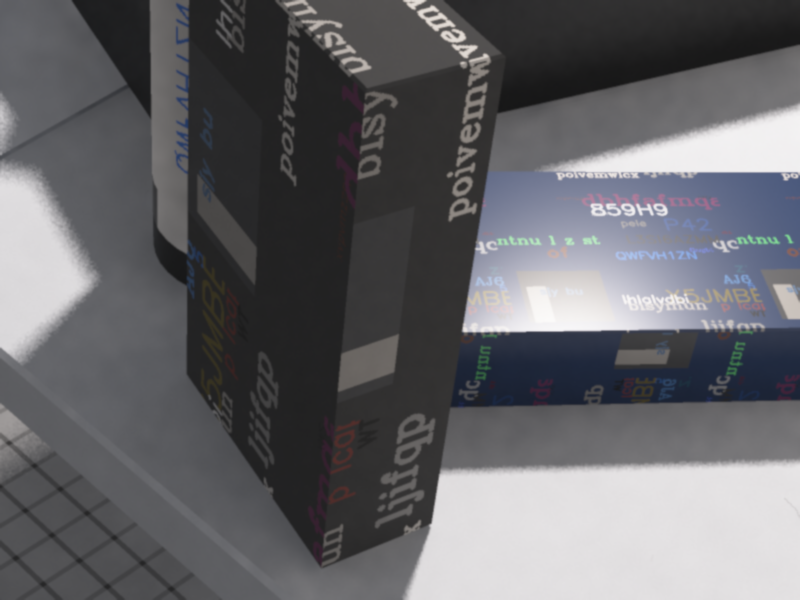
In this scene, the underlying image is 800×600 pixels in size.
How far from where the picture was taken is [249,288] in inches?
18.27

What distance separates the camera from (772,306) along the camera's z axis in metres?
0.538

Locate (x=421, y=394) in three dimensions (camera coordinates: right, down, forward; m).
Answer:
(0.006, 0.027, 0.451)

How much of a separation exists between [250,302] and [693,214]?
0.613 ft

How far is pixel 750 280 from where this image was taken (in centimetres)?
54.8

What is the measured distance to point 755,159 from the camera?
66.5 centimetres

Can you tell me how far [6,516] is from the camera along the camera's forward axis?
1327mm

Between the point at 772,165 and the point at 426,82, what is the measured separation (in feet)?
1.063

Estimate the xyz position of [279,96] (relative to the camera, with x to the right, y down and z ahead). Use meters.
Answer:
(-0.031, -0.052, 0.408)

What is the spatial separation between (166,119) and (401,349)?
146mm

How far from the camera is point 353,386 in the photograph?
0.432 m

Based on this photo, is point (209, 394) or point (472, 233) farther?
point (209, 394)

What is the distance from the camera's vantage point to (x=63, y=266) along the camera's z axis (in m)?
0.573

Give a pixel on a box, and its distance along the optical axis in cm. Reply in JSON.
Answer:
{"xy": [335, 247], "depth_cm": 40.5}

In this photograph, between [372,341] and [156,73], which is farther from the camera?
[156,73]

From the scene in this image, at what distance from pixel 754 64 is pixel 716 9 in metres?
0.042

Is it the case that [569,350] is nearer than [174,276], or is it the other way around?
[569,350]

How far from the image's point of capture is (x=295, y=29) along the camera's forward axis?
1.276ft
